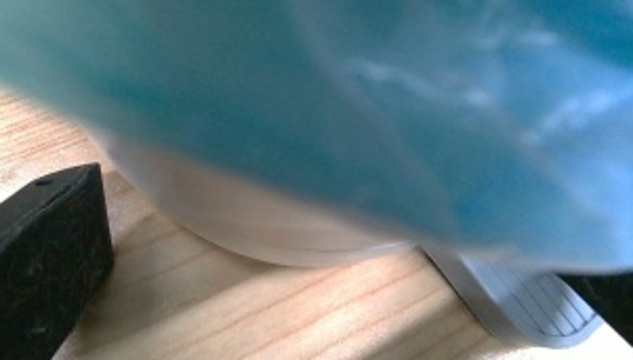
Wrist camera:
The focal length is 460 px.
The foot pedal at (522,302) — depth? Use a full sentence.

The foot pedal at (522,302) appears at a camera distance of 3.4 inches.

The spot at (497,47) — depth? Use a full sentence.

The spot at (497,47) appears at a camera distance of 4.1 inches.

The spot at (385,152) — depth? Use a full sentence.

The spot at (385,152) appears at a camera distance of 3.5 inches.

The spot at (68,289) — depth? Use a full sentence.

The spot at (68,289) appears at a camera distance of 2.7 inches.

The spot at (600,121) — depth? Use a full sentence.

The spot at (600,121) appears at a camera distance of 4.0 inches.

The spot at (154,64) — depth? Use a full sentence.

The spot at (154,64) appears at a camera distance of 3.5 inches.

